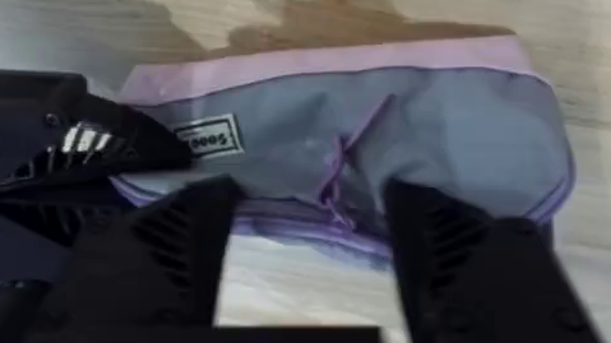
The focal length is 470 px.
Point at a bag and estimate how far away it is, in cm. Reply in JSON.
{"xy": [319, 121], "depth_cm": 22.5}
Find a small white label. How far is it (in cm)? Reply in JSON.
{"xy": [212, 135], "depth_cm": 22.7}
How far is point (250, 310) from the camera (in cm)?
42.2
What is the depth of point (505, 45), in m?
0.215
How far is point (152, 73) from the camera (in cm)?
25.4
